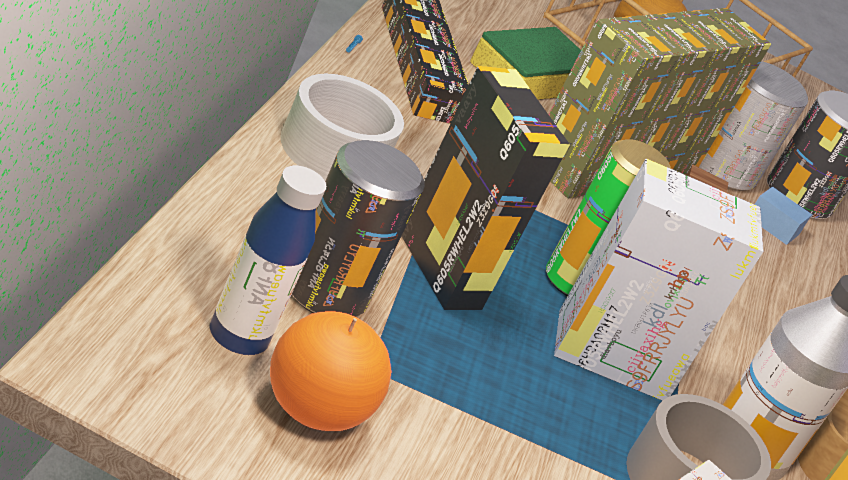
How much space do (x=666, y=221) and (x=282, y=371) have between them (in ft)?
1.018

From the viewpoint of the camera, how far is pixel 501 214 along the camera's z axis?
3.871 ft

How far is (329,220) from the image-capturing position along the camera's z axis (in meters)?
1.123

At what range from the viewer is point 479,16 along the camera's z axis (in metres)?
1.655

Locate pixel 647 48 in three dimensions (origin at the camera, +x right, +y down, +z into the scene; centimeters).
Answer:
(19.1, -16.4, 136.8)

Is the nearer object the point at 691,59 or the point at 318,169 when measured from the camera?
the point at 318,169

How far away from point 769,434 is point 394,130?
388 mm

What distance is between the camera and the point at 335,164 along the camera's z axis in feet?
3.662

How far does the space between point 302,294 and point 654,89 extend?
41.3cm

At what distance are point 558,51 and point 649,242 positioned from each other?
448mm

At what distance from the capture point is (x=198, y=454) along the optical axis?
1.010 m

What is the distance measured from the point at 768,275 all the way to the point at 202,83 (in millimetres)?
621

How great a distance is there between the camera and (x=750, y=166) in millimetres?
1547

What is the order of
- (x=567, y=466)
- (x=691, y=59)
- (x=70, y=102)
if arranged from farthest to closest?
(x=691, y=59)
(x=70, y=102)
(x=567, y=466)

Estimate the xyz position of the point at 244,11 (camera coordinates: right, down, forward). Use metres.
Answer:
(-0.190, -0.242, 1.693)

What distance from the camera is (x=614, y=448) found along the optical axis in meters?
1.176

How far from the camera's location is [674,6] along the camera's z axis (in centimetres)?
167.7

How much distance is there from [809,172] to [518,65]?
30.4 cm

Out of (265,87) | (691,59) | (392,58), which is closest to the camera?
(691,59)

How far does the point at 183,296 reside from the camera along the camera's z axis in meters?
1.125

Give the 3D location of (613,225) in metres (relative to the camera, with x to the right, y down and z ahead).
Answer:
(0.145, -0.011, 1.218)

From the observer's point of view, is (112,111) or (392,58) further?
(392,58)
